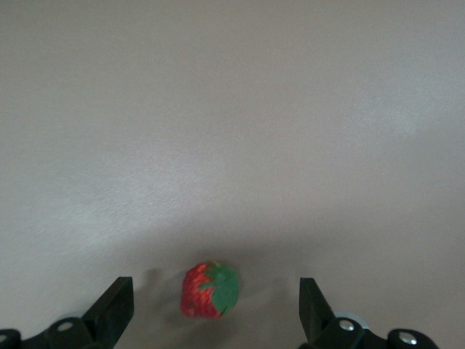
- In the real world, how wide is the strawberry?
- Roughly 0.033 meters.
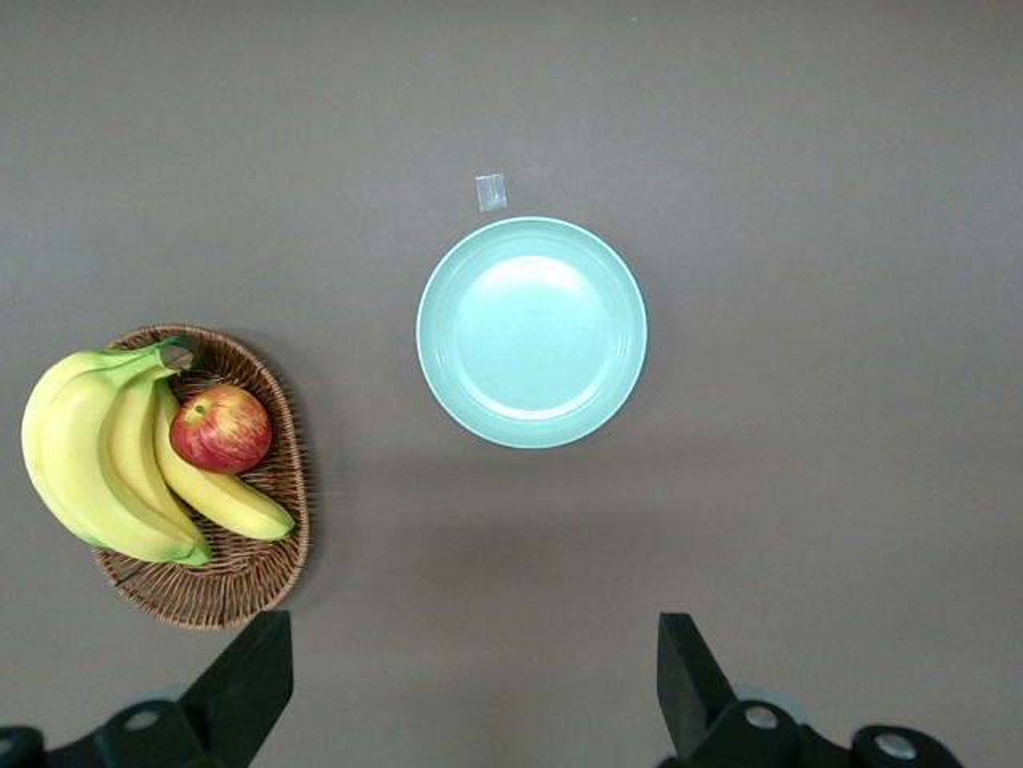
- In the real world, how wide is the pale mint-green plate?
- Roughly 0.199 meters.
